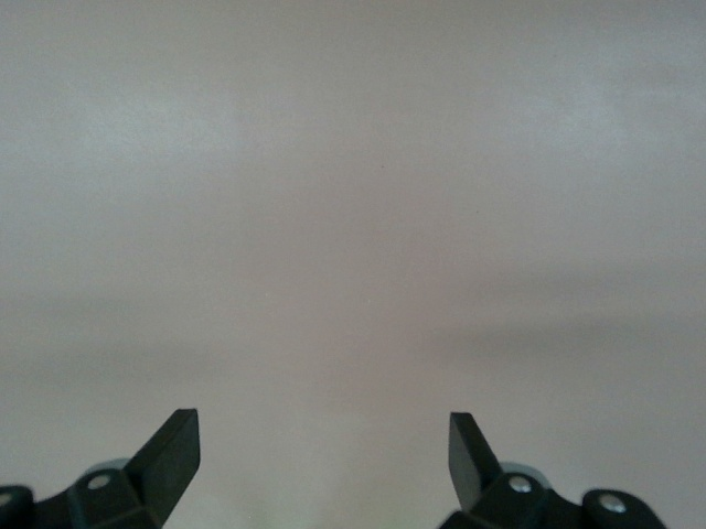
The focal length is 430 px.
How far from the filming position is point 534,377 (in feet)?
1.854

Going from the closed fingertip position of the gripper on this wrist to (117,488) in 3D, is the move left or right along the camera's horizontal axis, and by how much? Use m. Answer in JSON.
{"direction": "left", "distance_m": 0.049}

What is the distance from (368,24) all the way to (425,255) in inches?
10.94

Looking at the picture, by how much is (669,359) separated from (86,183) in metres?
0.781

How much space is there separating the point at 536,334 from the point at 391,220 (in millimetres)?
242

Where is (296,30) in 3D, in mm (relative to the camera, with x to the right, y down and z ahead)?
(-69, -273, 489)

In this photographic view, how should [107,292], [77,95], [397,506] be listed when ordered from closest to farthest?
[77,95] → [107,292] → [397,506]

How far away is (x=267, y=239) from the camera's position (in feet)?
1.763

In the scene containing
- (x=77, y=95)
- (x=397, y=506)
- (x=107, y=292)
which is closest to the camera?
(x=77, y=95)

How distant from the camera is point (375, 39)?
1.606 ft

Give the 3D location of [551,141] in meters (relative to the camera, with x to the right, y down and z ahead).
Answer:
(0.233, -0.149, 0.507)

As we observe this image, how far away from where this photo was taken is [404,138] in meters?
0.510

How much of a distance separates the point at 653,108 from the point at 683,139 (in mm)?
53

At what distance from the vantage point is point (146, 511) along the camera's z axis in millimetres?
98

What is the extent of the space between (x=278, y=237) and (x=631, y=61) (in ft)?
1.523

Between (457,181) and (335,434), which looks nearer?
(457,181)

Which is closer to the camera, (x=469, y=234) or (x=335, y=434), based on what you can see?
(x=469, y=234)

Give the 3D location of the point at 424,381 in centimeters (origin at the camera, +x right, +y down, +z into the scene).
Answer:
(9.1, 15.5, 57.0)

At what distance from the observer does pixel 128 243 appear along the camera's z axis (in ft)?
1.776

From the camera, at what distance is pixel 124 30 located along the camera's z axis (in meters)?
0.493

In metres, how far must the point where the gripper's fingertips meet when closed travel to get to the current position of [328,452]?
0.475

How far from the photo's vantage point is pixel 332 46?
492 mm

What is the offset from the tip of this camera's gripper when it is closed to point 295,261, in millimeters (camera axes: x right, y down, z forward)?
(-66, -65, 378)

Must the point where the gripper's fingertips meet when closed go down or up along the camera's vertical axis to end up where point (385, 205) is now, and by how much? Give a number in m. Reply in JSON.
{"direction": "up", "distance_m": 0.134}

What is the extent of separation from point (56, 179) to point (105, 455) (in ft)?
1.268

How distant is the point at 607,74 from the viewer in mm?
492
